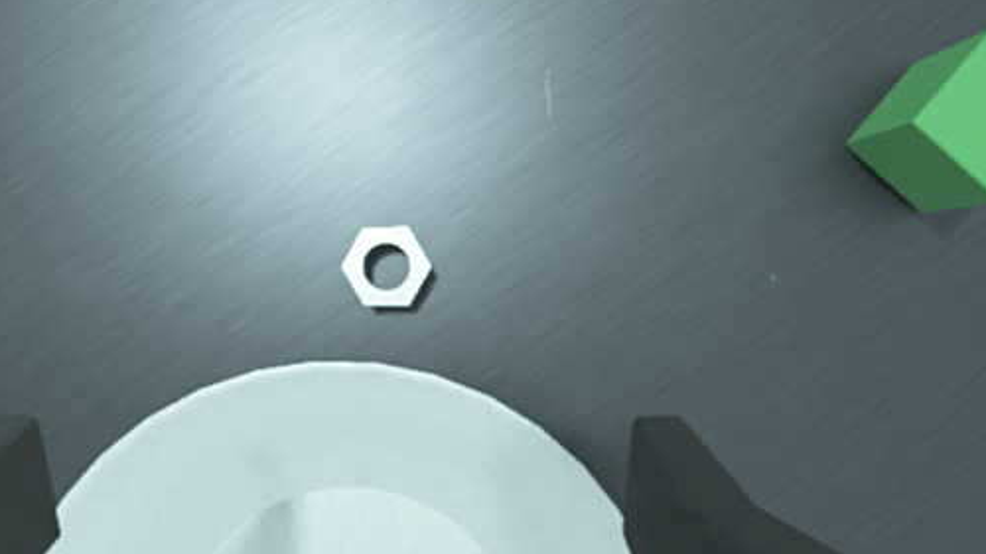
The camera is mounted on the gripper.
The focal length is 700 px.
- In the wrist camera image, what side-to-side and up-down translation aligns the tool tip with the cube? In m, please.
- 0.133 m to the right / 0.043 m up
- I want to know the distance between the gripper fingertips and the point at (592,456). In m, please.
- about 0.106 m
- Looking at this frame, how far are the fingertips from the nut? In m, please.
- about 0.085 m
